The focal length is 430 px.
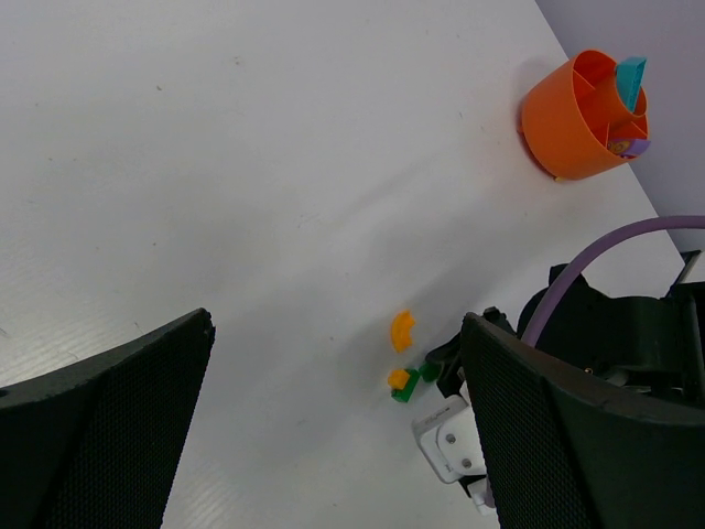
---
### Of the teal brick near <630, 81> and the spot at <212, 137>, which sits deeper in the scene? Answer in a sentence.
The farther one is the teal brick near <630, 81>.

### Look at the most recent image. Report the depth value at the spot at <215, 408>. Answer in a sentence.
It's about 34.2 cm away.

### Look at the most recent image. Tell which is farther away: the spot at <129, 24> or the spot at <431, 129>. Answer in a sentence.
The spot at <431, 129> is the more distant one.

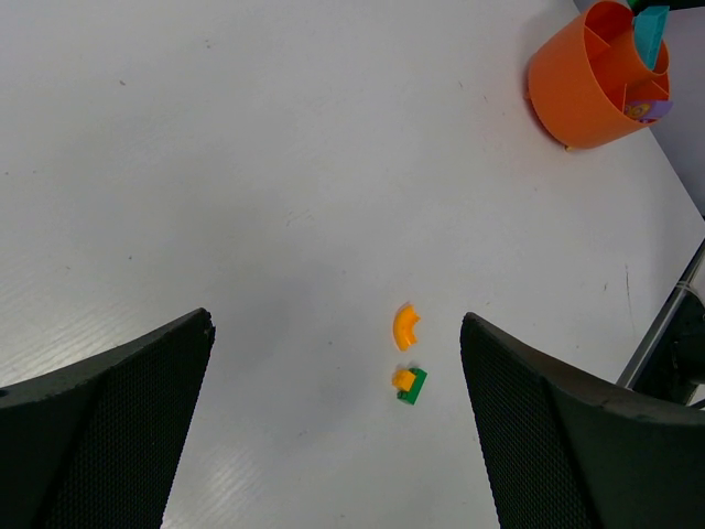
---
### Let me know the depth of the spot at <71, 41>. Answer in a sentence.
It's 32.7 cm away.

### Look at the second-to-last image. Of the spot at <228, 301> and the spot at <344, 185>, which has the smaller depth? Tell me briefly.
Looks like the spot at <228, 301>.

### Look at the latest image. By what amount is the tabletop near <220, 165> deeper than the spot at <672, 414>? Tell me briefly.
About 29.5 cm further away.

